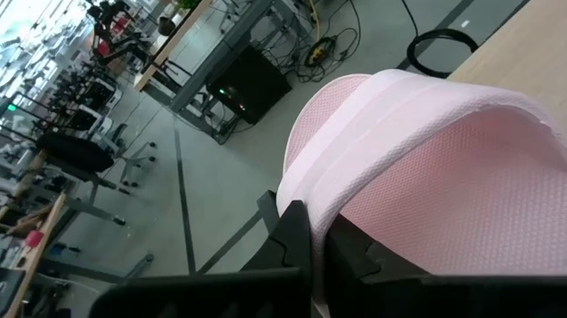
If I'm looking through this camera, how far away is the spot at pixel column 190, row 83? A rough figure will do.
About 2.3 m
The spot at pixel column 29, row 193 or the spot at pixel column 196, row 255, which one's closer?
The spot at pixel column 196, row 255
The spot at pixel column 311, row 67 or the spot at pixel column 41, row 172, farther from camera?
The spot at pixel column 41, row 172
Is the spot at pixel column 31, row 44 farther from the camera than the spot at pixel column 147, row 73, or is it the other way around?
The spot at pixel column 31, row 44
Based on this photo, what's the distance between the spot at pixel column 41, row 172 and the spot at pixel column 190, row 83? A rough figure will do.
About 2.0 m
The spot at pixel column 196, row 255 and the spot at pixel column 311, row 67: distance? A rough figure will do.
About 1.6 m
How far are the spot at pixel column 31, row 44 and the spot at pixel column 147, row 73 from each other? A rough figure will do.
About 3.5 m
